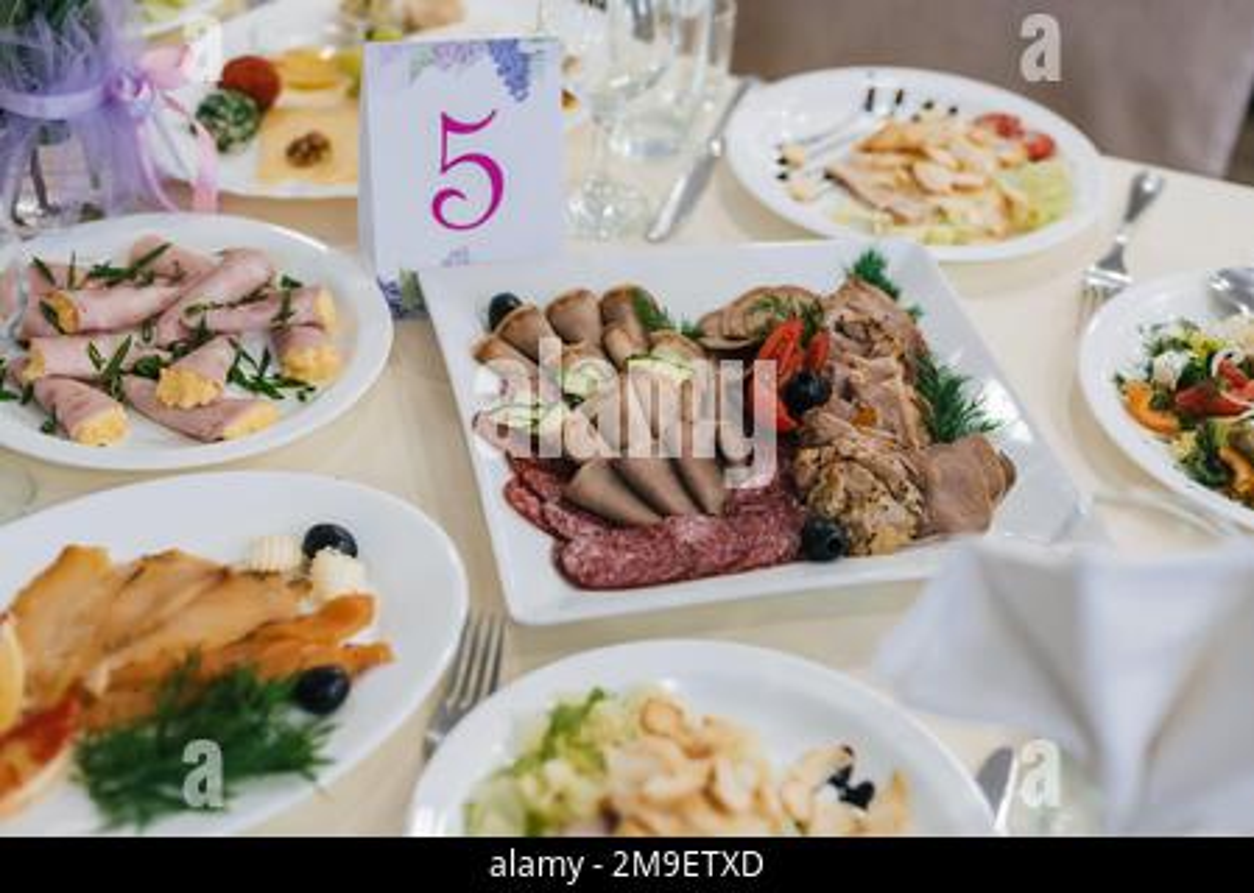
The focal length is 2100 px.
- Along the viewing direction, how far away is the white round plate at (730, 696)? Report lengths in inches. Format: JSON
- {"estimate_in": 35.8}
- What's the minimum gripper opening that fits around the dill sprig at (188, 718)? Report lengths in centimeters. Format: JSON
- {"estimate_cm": 5.8}
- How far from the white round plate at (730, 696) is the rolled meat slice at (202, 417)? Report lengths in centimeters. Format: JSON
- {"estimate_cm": 31.0}
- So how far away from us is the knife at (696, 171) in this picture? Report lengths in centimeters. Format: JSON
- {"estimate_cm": 129.4}
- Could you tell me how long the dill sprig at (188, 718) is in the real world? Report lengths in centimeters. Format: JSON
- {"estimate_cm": 10.3}
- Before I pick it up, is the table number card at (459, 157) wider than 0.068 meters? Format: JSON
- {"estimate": true}
